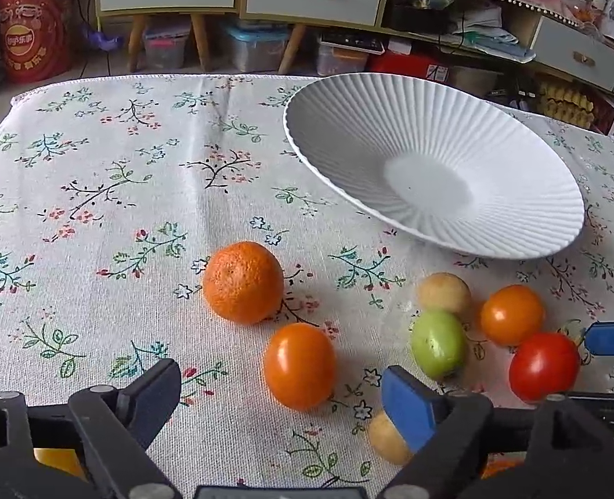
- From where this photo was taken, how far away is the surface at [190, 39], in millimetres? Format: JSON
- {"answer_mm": 1102}
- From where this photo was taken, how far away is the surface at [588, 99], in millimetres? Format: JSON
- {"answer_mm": 1381}
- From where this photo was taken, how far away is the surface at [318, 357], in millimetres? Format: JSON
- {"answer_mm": 164}
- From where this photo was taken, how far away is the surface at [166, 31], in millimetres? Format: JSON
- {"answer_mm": 1052}
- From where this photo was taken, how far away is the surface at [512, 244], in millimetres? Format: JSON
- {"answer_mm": 216}
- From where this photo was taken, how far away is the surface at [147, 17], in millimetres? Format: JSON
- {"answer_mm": 999}
